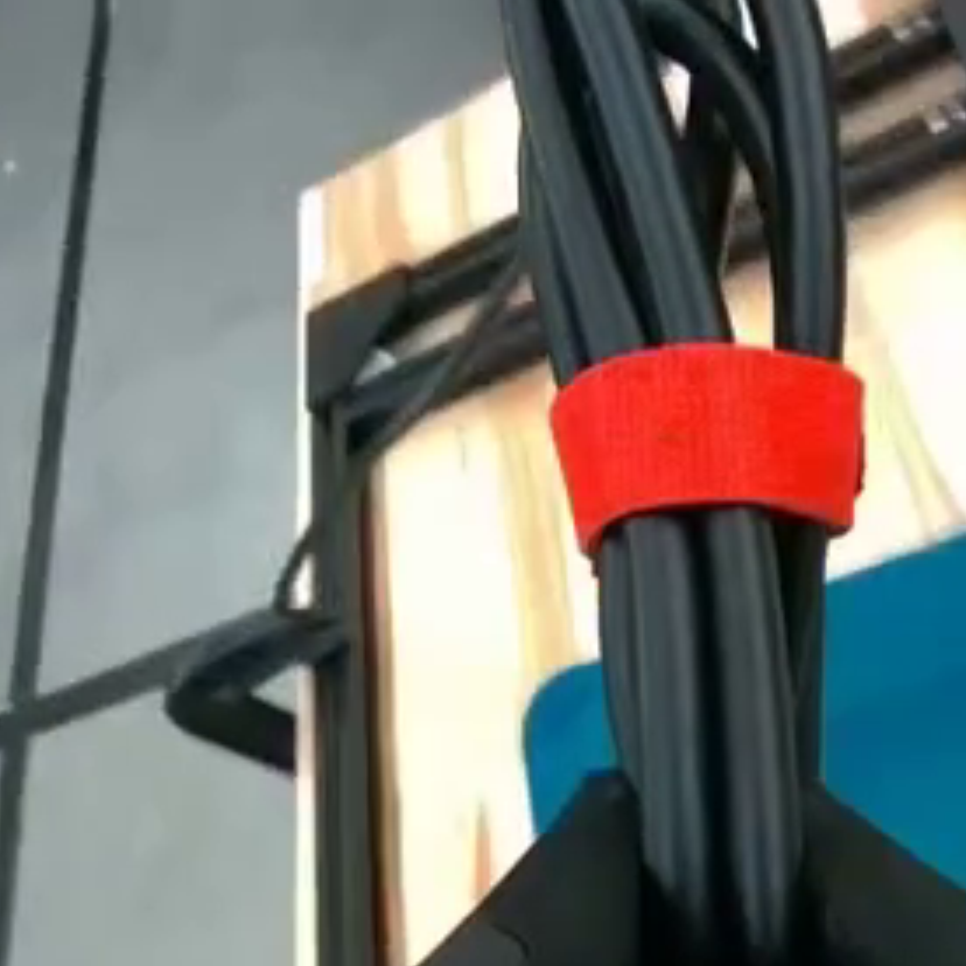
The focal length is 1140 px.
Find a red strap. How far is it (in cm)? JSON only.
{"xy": [712, 439], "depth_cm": 8.7}
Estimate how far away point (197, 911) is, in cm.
160.9
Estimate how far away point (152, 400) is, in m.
2.115
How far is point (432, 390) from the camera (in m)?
0.507
